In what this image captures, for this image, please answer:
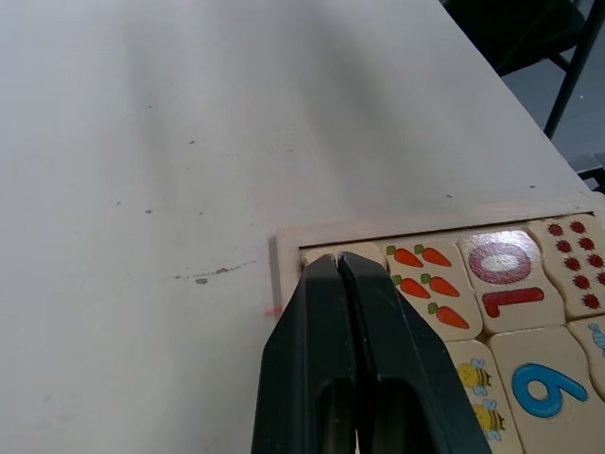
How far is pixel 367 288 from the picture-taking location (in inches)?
2.93

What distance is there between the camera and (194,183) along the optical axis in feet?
0.506

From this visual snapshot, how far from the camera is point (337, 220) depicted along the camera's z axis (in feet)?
0.472

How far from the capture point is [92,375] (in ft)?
0.387

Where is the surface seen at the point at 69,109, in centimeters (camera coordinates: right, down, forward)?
(-11.2, -5.6, 17.7)

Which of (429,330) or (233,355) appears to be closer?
(429,330)

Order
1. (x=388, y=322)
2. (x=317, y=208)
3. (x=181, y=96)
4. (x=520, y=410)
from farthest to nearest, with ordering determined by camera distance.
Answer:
(x=181, y=96)
(x=317, y=208)
(x=520, y=410)
(x=388, y=322)

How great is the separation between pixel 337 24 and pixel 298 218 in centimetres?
12.7

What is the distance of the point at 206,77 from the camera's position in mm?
186

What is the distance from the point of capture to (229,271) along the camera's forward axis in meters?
0.135

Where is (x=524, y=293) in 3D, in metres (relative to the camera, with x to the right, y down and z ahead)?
(0.075, 0.023, 0.124)

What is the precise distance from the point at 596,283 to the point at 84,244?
0.186 meters

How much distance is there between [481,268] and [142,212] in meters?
0.130

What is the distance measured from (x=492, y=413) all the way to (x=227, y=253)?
0.328ft

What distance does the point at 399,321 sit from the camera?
6.7 cm

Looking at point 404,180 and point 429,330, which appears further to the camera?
point 404,180

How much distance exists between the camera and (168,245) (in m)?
0.141

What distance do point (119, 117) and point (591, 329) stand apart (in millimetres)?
206

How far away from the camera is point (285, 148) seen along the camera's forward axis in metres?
0.163

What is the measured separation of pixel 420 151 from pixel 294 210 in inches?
2.42

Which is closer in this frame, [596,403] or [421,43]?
[596,403]

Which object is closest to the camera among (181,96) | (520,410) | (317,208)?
(520,410)

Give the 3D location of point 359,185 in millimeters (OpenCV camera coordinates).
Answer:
(24, -16, 152)
